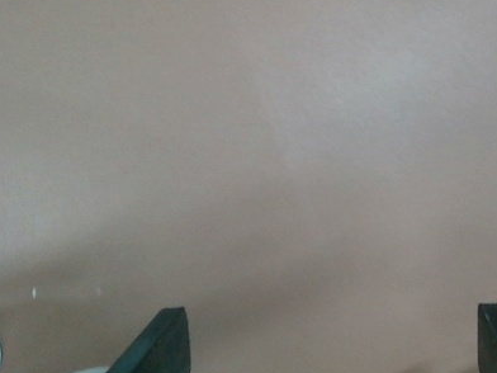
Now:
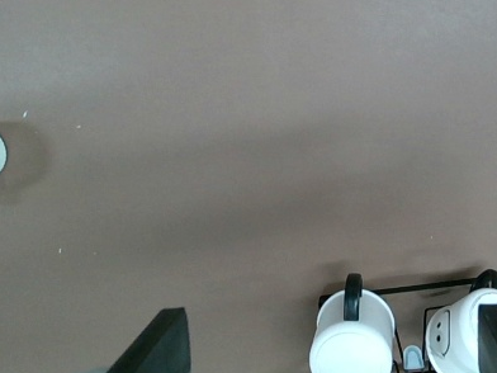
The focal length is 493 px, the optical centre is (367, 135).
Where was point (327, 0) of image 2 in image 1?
[342, 102]
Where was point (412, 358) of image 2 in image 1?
out of view
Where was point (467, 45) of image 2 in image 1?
[486, 115]
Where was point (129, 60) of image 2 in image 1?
[144, 208]
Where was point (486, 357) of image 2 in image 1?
on the gripper
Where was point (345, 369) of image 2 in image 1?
out of view
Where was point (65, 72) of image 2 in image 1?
[73, 238]
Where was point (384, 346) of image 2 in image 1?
out of view
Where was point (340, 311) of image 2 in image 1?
out of view
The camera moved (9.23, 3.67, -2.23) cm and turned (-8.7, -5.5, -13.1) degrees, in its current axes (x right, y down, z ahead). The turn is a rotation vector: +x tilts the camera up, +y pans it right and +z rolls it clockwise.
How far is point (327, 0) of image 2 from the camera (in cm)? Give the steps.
Same point in image 1: (342, 102)
Lens distortion: small
Without the rotation = (342, 102) rotated by (8.7, 5.5, 13.1) degrees = (406, 27)
Disparity in x = 406 - 327 = 79 px
Pixels from centre = 406 - 367 = 39 px
Depth = (focal length * move right - pixels from centre * move ahead) / disparity = (493 * 9.23 - 39 * (-2.23)) / 79 = (4550.39 - (-86.97)) / 79 = 4637.36 / 79 = 58.7 cm
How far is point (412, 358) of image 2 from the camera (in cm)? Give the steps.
Same point in image 1: out of view, so can't triangulate
Depth by eye: about 51.4 cm
